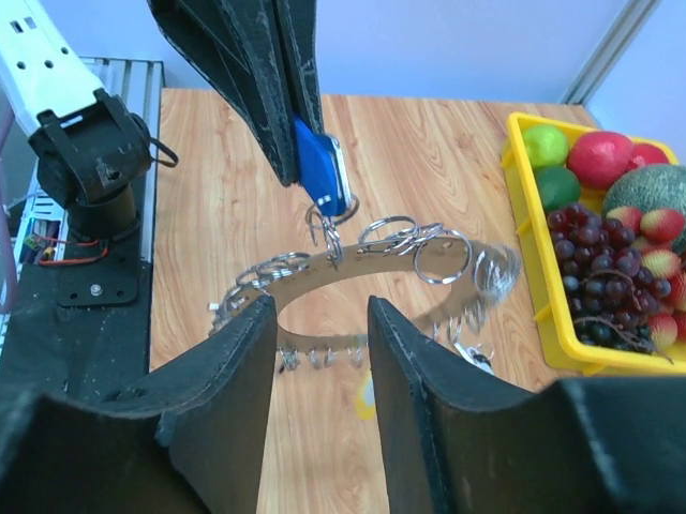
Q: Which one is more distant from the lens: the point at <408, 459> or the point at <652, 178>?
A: the point at <652, 178>
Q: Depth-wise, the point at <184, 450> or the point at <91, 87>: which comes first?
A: the point at <184, 450>
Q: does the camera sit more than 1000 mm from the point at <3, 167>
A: no
